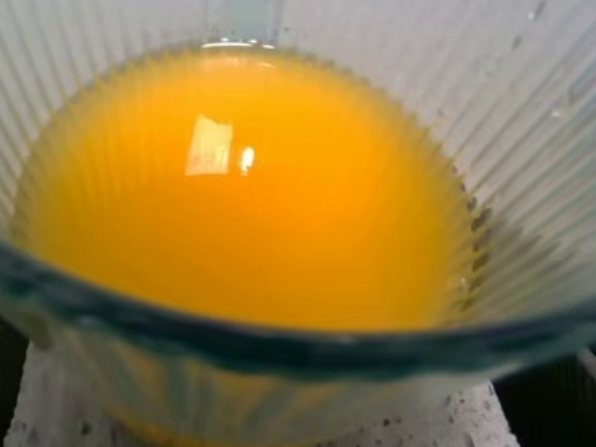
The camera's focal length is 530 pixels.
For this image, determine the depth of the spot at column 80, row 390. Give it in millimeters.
120 millimeters.

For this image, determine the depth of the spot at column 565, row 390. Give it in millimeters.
84 millimeters.

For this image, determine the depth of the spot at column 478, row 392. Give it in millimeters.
140 millimeters.

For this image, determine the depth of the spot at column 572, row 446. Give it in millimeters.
83 millimeters.

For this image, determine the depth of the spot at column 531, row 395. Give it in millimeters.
90 millimeters.

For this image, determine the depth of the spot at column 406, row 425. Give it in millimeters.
132 millimeters.

